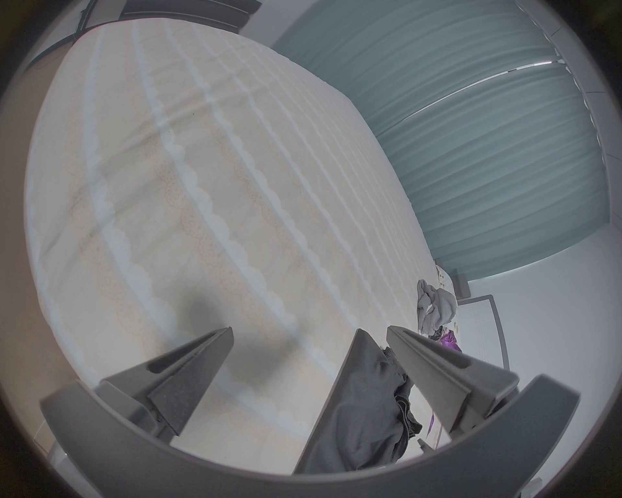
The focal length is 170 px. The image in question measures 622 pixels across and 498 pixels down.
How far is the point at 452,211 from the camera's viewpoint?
1.199m

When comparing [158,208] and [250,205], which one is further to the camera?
[250,205]

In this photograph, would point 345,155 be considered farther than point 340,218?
Yes

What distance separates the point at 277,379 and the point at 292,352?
0.097ft

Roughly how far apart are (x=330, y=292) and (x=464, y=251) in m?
1.817

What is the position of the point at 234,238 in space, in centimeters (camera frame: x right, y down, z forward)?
(-6.9, -1.0, 14.6)

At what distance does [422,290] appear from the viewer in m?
0.554

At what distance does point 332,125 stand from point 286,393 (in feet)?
1.887

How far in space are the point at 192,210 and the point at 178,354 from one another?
115 mm

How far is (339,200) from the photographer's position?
0.989ft

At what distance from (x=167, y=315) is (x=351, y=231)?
28.0 cm

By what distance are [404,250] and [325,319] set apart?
46.0 centimetres

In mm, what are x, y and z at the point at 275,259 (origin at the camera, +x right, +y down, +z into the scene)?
(-36, 11, 171)

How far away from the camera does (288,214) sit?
20.2cm

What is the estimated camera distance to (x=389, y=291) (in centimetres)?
34.8

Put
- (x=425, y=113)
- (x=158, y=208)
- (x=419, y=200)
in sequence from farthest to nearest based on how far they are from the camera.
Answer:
(x=419, y=200) → (x=425, y=113) → (x=158, y=208)

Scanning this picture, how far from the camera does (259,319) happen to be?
0.140 metres

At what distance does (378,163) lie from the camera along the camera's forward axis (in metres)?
0.690

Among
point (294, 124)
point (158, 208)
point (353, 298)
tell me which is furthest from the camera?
point (294, 124)

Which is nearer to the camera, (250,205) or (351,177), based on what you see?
(250,205)

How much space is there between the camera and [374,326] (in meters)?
0.269

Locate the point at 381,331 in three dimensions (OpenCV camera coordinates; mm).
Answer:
(132, 153, 281)

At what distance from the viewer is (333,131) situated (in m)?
0.403
